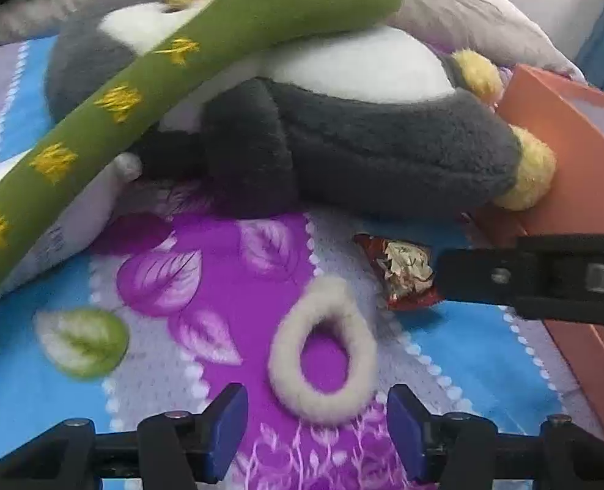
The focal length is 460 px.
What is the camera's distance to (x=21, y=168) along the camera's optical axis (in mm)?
155

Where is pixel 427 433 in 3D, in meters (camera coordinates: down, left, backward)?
(0.043, -0.029, -0.096)

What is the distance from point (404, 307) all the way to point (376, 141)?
86mm

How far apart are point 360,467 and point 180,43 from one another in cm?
20.3

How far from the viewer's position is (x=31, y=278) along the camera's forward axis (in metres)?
0.193

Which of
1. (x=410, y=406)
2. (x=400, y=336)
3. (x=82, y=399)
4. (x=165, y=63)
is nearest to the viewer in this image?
(x=410, y=406)

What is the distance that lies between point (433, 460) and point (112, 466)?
71mm

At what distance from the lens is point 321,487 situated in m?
0.164

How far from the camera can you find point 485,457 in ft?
0.249

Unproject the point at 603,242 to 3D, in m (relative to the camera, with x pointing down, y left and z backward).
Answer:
(-0.002, -0.067, -0.086)

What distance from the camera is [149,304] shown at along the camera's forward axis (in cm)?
20.7

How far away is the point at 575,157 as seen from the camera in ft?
0.789

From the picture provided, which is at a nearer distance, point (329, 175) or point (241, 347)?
point (241, 347)

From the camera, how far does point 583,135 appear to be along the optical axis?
0.768 ft

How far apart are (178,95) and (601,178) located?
0.231m

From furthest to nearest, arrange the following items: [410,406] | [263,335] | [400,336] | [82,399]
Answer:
[400,336] > [263,335] > [82,399] > [410,406]

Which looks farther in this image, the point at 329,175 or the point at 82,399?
the point at 329,175

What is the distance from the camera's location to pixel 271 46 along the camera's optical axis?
23.3 cm

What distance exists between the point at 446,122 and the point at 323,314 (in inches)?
4.68

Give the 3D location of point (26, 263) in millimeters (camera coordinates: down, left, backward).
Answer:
(6, 124, -180)

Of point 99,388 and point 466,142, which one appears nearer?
point 99,388

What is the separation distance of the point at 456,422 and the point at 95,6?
0.967ft

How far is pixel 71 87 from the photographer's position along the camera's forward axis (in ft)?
0.721
